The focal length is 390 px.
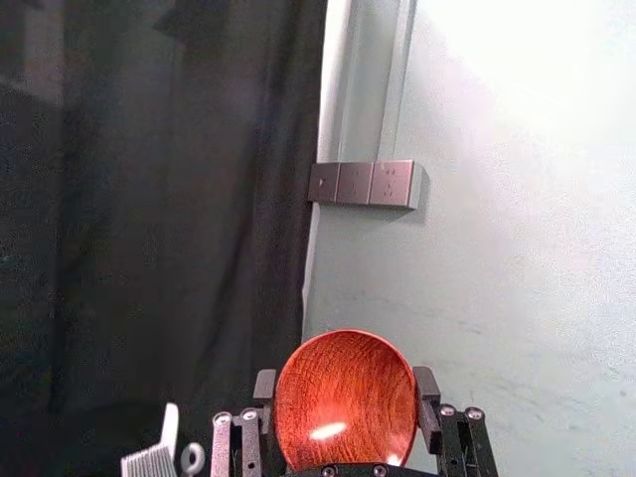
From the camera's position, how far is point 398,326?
756 mm

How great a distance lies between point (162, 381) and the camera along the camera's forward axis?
2.682ft

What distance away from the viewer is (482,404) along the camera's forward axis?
644 mm

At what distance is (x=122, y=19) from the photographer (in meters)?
0.692

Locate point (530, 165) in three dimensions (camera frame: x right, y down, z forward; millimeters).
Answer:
(338, -117, 616)

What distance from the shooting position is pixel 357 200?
0.794 metres

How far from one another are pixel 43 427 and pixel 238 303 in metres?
0.401

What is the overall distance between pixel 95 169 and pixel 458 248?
663 millimetres

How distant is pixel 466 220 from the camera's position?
0.681 metres

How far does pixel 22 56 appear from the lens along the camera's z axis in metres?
0.607

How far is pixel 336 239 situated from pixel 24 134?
0.596 meters

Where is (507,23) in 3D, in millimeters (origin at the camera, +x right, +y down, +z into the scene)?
(317, -361, 647)

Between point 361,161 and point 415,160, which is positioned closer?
point 415,160

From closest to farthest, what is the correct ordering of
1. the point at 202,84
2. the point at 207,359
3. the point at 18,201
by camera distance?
the point at 18,201 → the point at 202,84 → the point at 207,359

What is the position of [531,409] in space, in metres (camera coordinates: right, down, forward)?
(0.329, 0.262, 0.596)

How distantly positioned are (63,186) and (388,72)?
648 mm

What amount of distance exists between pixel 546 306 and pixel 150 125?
2.463 feet

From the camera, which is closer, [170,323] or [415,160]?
[415,160]

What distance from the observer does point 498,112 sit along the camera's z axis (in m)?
0.652

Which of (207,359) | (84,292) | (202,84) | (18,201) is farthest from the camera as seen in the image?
(207,359)

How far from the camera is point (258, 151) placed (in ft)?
2.794

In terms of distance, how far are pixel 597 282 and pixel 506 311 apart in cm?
13.3

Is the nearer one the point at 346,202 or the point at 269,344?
the point at 346,202
